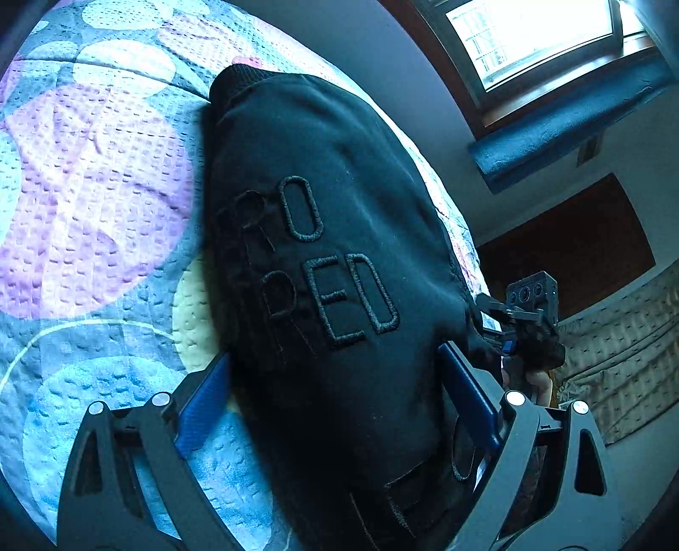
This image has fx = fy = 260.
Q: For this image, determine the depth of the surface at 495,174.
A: The camera is 91.3 cm from the surface at 495,174.
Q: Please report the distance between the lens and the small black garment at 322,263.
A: Close to 9.4 cm.
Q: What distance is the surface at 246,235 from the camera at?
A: The camera is 9.9 cm from the surface at 246,235.
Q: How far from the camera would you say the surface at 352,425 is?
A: Depth: 7.9 cm.
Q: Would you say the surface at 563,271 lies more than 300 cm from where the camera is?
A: no
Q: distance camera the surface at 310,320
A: I'd estimate 8.8 cm.
